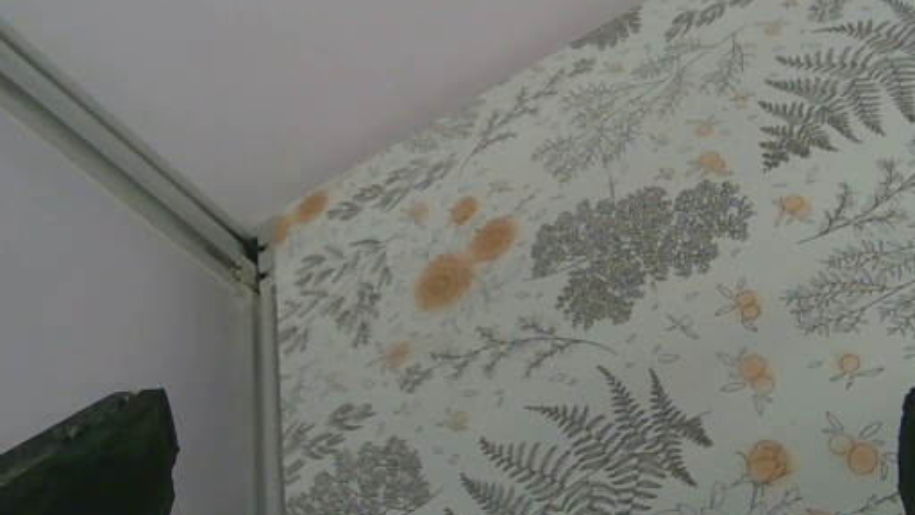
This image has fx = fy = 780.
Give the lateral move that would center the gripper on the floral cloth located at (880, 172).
0.182 metres right

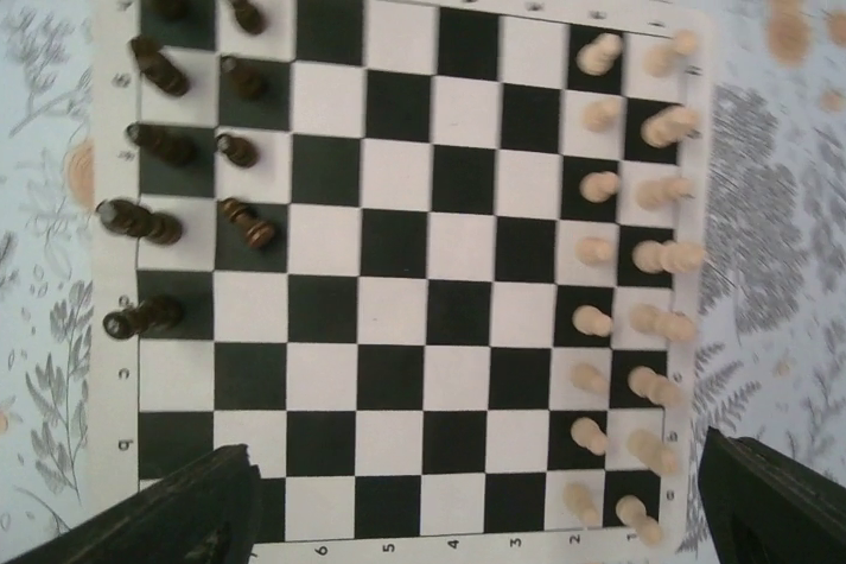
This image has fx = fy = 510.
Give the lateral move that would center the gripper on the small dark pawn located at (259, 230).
0.118 metres left

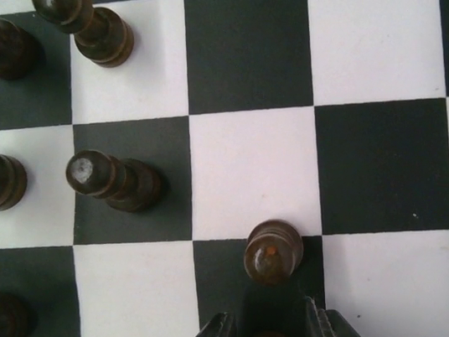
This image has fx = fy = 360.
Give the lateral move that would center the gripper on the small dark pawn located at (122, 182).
0.039 metres left

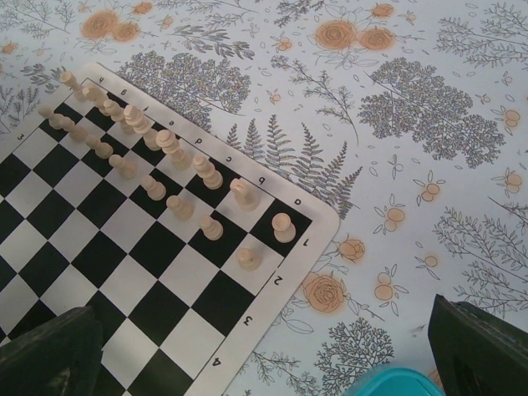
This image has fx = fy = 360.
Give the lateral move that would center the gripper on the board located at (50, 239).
0.202 metres left

